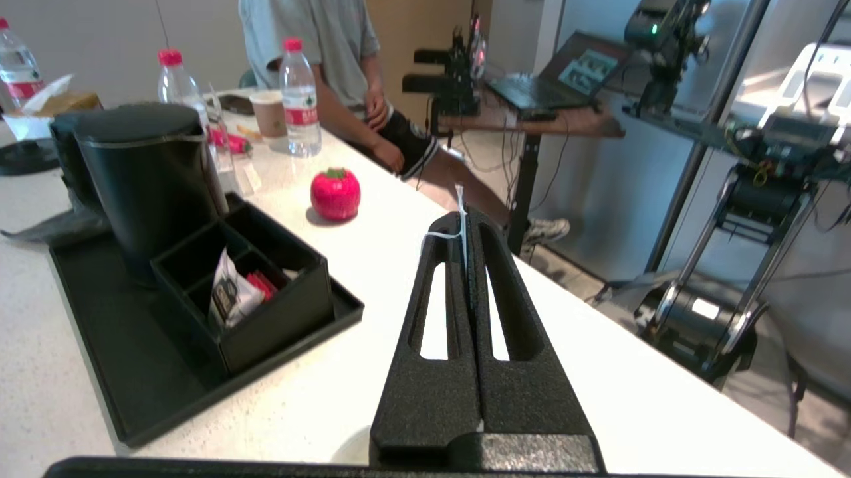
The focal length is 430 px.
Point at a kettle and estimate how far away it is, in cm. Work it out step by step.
Pixel: (142, 179)
Opposite edges: (129, 104), (183, 239)
Size in pixels = √((183 − 129)² + (239 − 104)²) = 145 px
True size ≈ 16.0 cm
Depth = focal length × true size ÷ size in pixels = 430 × 16.0 ÷ 145 = 47.4 cm
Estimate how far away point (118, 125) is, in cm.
43.7
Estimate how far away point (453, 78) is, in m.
1.188
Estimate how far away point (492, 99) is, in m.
1.335
